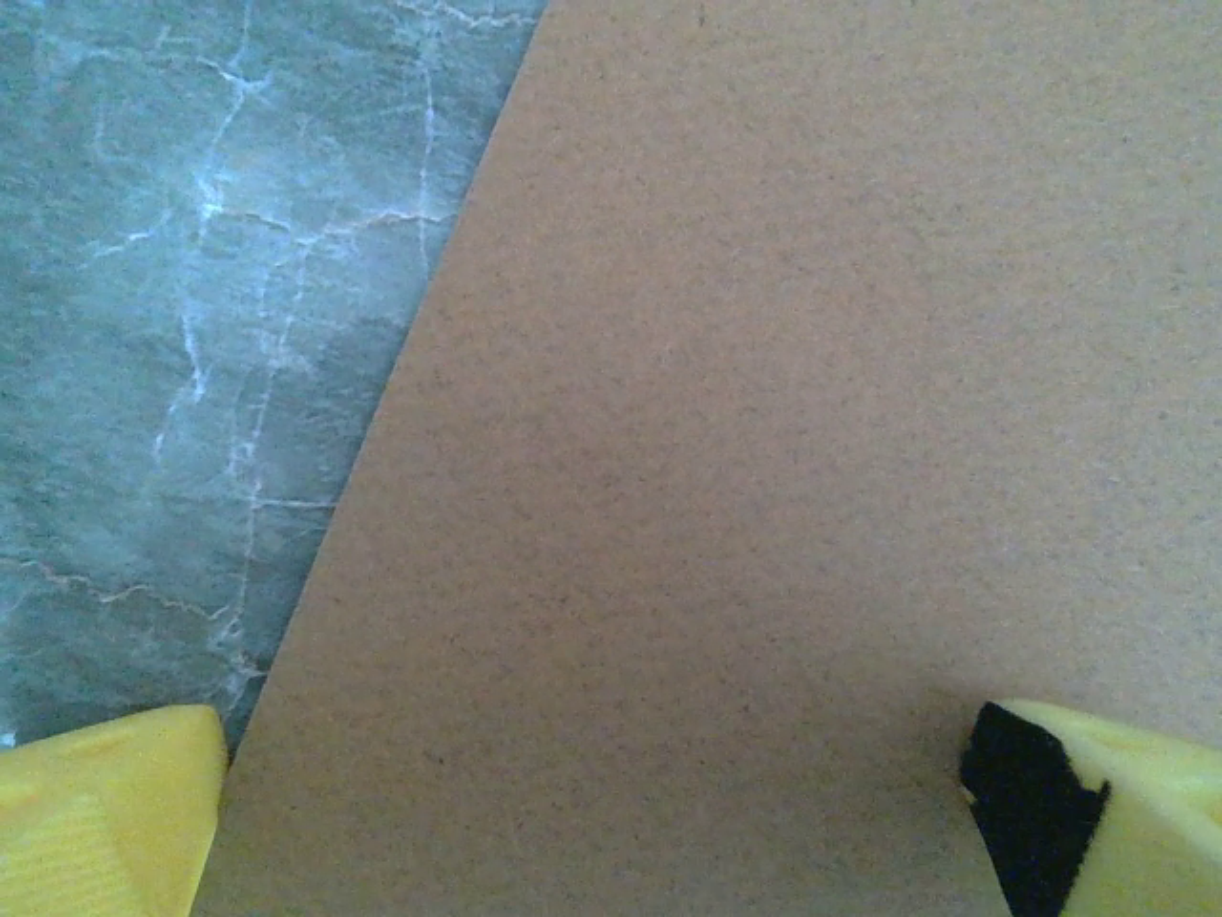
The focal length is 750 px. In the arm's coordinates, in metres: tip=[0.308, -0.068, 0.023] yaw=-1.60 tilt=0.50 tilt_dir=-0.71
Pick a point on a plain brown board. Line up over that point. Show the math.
Plain brown board: at (795, 438)
Going straight down, the gripper lands at: (594, 716)
Offset right in the image ≈ 0.028 m
Offset up in the image ≈ 0.037 m
Image right, in the arm's axes = (cos(yaw), sin(yaw)) = (cos(-1.60), sin(-1.60)) = (-0.029, -1.000)
Image up, in the arm's axes = (-sin(yaw), cos(yaw)) = (1.000, -0.029)
Move = offset right × image right + offset up × image up = 0.028 × (-0.029, -1.000) + 0.037 × (1.000, -0.029) = (0.036, -0.029) m
New position = tip + move = (0.308, -0.068) + (0.036, -0.029) = (0.344, -0.097) m
Length of the move = √(0.036² + (-0.029)²) = 0.046 m
Lined up before moving (within 0.02 m)? 0.046 ≥ 0.02, so no
